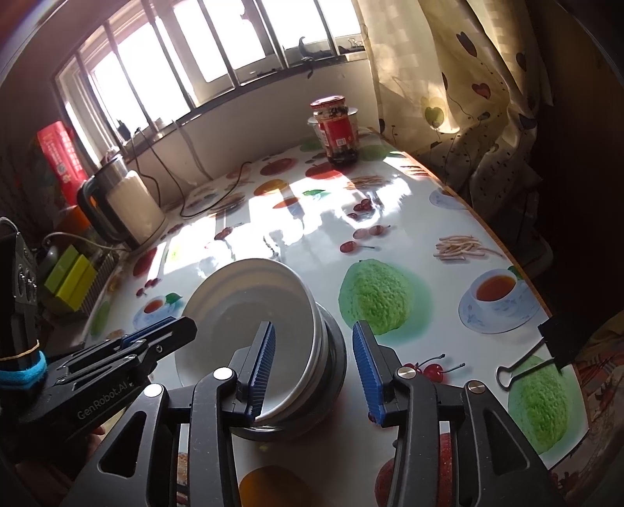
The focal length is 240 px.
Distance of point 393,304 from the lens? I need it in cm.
21.5 cm
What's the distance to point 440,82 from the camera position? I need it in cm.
32.9 cm
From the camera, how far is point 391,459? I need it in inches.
4.9 in
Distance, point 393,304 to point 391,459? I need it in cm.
13.9 cm
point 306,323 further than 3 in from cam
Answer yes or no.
yes
